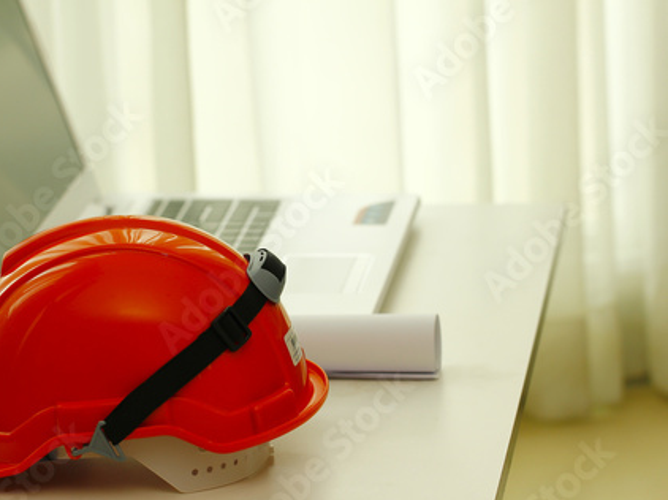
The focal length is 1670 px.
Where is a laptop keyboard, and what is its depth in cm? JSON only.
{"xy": [222, 217], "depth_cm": 160.1}
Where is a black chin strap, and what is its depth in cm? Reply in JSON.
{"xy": [192, 356], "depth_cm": 106.7}
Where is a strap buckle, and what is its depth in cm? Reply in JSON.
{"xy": [100, 445], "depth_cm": 106.4}
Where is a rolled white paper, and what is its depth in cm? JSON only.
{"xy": [372, 344], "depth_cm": 124.8}
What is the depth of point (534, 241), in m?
1.540
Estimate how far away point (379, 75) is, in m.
2.157
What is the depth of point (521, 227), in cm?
159.1
